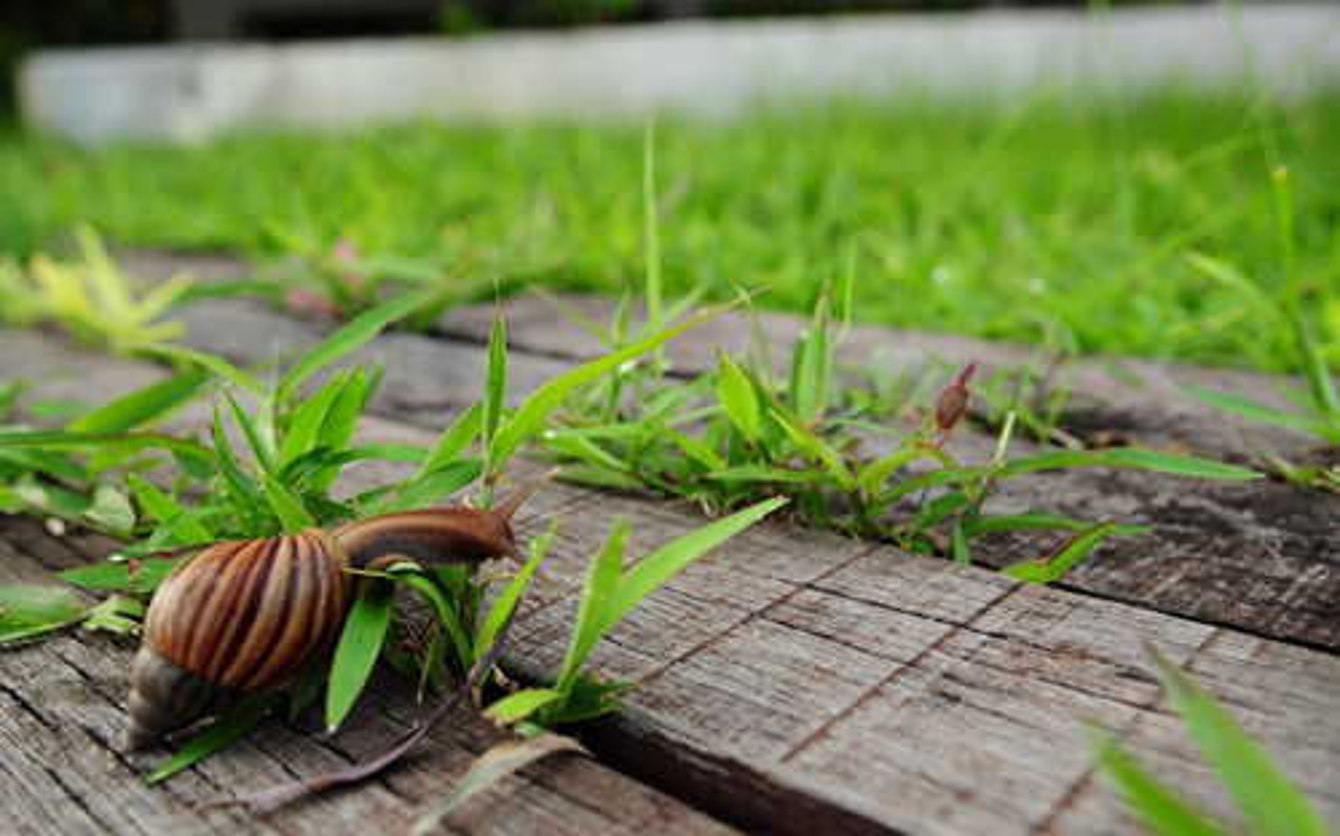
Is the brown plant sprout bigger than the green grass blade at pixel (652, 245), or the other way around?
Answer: the green grass blade
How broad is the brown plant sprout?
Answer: 6 mm
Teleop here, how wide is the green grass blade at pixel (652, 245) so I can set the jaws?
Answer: 4 mm
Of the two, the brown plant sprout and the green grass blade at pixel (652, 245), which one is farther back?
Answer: the green grass blade
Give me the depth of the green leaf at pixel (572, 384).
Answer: 352 mm
